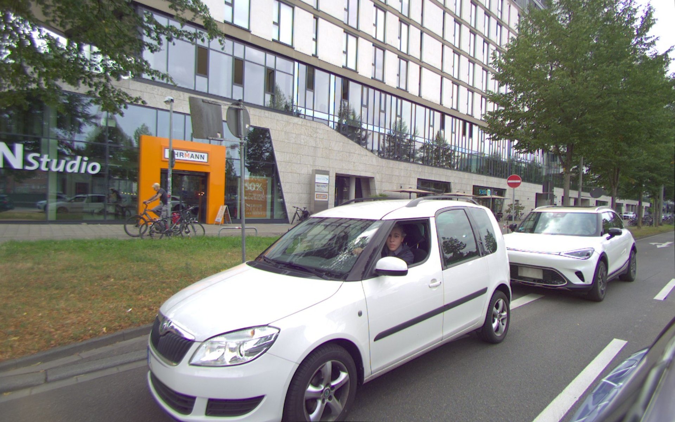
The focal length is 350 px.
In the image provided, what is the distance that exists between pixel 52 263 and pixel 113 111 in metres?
3.17

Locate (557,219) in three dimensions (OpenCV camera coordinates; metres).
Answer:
(5.09, 0.28, 7.93)

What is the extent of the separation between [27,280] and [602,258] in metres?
9.33

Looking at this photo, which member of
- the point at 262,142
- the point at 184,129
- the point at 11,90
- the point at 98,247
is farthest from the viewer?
the point at 262,142

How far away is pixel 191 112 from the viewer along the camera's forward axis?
5082mm

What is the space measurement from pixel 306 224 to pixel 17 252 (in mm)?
7727

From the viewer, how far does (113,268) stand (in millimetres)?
6555

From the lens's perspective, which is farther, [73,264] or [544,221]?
[544,221]

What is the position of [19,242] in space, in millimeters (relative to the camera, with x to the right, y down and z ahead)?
(-7690, 847, 8572)

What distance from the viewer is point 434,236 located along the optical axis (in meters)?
3.35

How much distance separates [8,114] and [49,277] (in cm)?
2622

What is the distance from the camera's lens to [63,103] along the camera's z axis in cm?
772

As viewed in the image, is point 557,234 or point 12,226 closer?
point 557,234

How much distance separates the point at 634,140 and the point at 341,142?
1560 cm

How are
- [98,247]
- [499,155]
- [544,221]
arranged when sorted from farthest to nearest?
[499,155] > [98,247] > [544,221]

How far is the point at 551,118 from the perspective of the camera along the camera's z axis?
1418 centimetres

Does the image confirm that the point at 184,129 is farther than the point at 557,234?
Yes

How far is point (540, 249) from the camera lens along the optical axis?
6.19m

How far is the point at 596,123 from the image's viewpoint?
1398 cm

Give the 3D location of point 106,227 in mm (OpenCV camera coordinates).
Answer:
(-9140, 794, 14077)

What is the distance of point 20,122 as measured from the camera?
19.9 m

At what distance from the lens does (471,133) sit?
36.3 m

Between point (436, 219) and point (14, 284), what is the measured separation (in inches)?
243
